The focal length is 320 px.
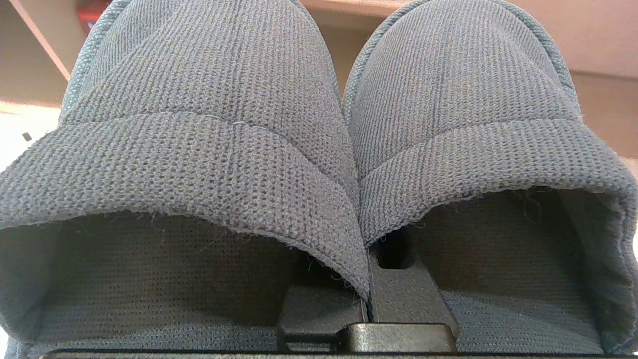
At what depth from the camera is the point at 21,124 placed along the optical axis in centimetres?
87.0

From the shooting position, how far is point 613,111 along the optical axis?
108.1cm

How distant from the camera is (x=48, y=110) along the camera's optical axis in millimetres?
874

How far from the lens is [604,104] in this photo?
109.7 cm

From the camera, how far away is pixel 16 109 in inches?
34.48

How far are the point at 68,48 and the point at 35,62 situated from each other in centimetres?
28.5

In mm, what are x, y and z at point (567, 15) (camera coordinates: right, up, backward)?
(792, 520, -1013)

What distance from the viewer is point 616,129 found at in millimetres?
1040

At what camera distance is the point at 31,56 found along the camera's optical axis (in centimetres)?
91.6

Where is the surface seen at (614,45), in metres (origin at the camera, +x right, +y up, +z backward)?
(1.003, 0.454, -1.081)

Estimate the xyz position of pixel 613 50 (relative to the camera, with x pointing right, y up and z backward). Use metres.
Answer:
(1.013, 0.443, -1.095)

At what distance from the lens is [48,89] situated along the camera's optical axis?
86.4 cm

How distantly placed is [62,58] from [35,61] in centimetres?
29.7

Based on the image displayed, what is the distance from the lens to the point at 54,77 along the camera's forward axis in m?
0.88
